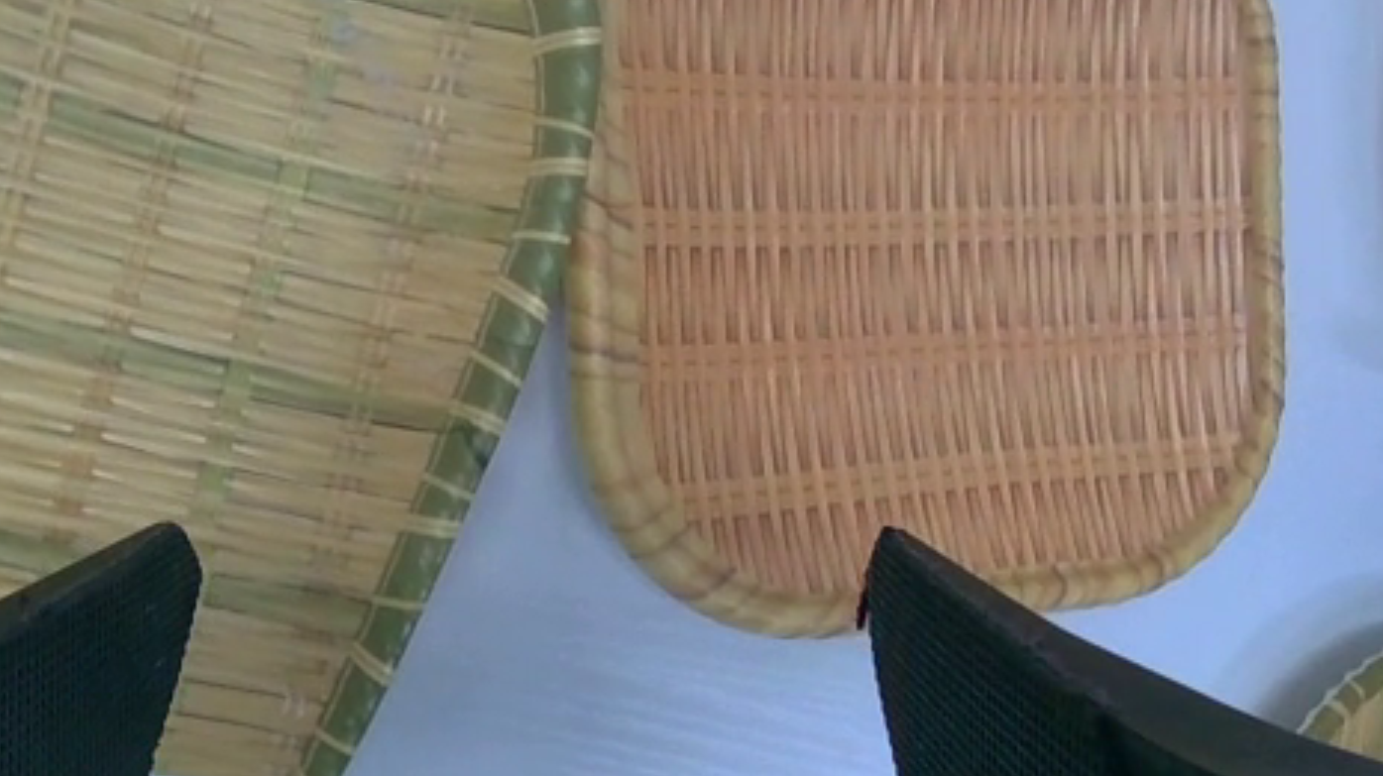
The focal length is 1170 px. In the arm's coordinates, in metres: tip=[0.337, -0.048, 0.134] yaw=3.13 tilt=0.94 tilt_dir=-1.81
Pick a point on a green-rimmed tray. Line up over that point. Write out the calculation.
Green-rimmed tray: at (66, 197)
Going straight down, the gripper lands at: (403, 510)
Error right in the image ≈ -0.067 m
Error up in the image ≈ 0.062 m
Image right, in the arm's axes = (cos(yaw), sin(yaw)) = (cos(3.13), sin(3.13)) = (-1.000, 0.012)
Image up, in the arm's axes = (-sin(yaw), cos(yaw)) = (-0.012, -1.000)
Move = error right × image right + error up × image up = -0.067 × (-1.000, 0.012) + 0.062 × (-0.012, -1.000) = (0.066, -0.063) m
Target = tip + move = (0.337, -0.048) + (0.066, -0.063) = (0.403, -0.111) m
Length of the move = √(0.066² + (-0.063)²) = 0.091 m
Already lined up (within 0.02 m)? 0.091 ≥ 0.02, so no
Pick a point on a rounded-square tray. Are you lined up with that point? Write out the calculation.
Rounded-square tray: at (929, 197)
Going straight down, the gripper lands at: (403, 510)
Error right in the image ≈ 0.131 m
Error up in the image ≈ 0.076 m
Image right, in the arm's axes = (cos(yaw), sin(yaw)) = (cos(3.13), sin(3.13)) = (-1.000, 0.012)
Image up, in the arm's axes = (-sin(yaw), cos(yaw)) = (-0.012, -1.000)
Move = error right × image right + error up × image up = 0.131 × (-1.000, 0.012) + 0.076 × (-0.012, -1.000) = (-0.132, -0.074) m
Target = tip + move = (0.337, -0.048) + (-0.132, -0.074) = (0.205, -0.122) m
Length of the move = √((-0.132)² + (-0.074)²) = 0.151 m
Lined up (within 0.02 m)? 0.151 ≥ 0.02, so no
